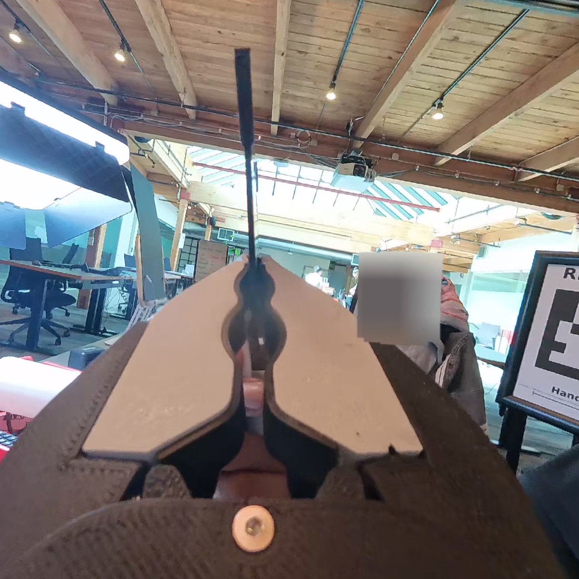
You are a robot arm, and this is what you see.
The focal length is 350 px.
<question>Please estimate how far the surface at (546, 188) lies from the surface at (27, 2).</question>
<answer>about 6.62m</answer>
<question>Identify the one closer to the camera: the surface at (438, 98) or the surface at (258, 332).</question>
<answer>the surface at (258, 332)</answer>
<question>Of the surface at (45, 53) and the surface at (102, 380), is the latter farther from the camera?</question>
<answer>no</answer>
